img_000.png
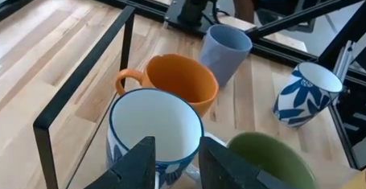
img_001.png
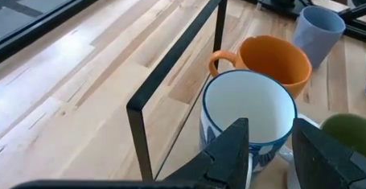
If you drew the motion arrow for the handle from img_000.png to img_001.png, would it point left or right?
right
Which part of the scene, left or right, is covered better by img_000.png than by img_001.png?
right
